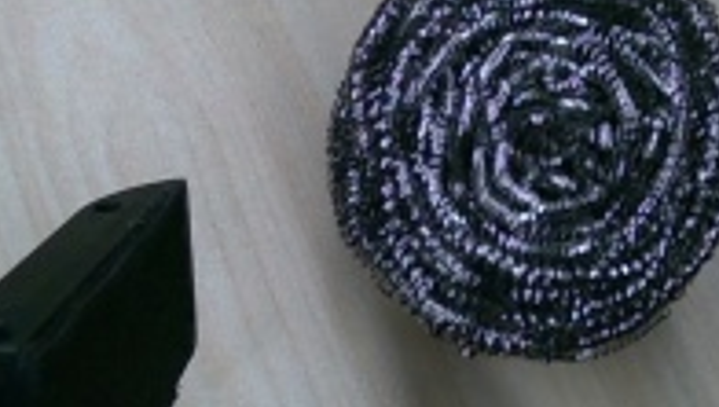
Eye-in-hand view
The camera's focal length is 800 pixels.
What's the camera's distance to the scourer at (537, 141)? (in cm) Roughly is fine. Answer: The camera is 10 centimetres from the scourer at (537, 141).
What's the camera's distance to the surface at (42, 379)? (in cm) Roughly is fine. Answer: The camera is 6 centimetres from the surface at (42, 379).
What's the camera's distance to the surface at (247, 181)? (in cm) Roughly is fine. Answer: The camera is 15 centimetres from the surface at (247, 181).
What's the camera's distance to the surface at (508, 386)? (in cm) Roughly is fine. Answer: The camera is 14 centimetres from the surface at (508, 386).
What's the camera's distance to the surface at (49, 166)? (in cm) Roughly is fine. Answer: The camera is 15 centimetres from the surface at (49, 166).
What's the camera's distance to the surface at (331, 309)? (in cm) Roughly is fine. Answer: The camera is 14 centimetres from the surface at (331, 309).
